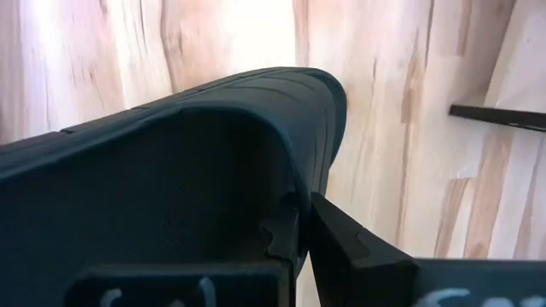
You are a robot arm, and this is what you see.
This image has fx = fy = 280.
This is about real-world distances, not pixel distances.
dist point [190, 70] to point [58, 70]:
0.096 m
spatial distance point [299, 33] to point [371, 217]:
0.205 m
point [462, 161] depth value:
0.314 m
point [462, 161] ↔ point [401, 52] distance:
0.150 m
